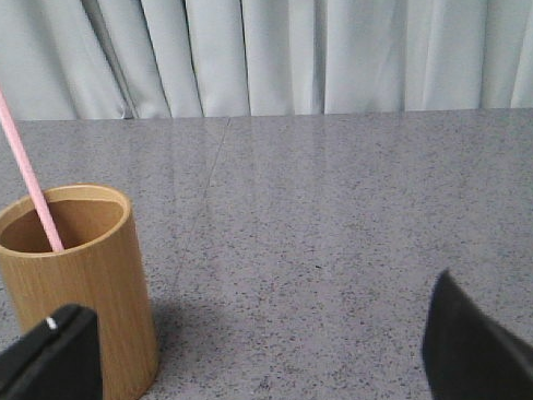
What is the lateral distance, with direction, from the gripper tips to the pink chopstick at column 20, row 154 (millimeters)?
left: 148
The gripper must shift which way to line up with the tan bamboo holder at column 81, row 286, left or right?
left
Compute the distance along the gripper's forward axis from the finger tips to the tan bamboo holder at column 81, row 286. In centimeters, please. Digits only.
16.4
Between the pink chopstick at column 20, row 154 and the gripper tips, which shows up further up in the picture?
the pink chopstick at column 20, row 154
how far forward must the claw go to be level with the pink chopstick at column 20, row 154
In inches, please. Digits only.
9.0
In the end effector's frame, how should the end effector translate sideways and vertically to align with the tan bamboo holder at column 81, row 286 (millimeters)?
left: 97 / down: 84
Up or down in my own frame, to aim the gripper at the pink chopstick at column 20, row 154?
down
